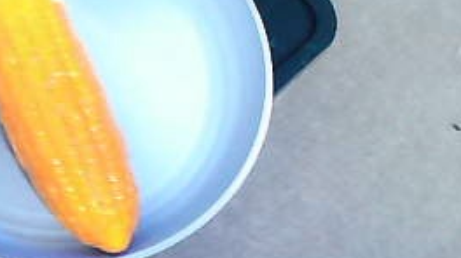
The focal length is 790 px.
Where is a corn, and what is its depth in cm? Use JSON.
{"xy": [46, 89], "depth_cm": 35.6}
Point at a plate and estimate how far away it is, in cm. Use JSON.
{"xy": [173, 33], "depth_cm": 41.8}
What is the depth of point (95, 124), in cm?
36.0
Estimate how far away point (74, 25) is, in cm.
40.4
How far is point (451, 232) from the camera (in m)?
0.428
